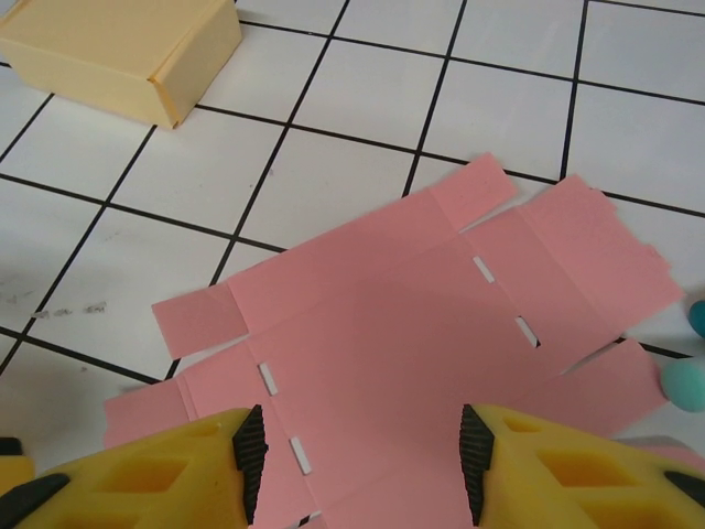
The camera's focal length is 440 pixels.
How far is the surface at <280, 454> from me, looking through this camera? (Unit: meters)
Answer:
0.230 m.
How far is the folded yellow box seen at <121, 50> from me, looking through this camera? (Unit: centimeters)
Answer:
30.5 cm.
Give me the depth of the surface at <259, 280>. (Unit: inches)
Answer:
10.8 in.
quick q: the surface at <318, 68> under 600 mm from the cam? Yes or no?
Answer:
Yes.
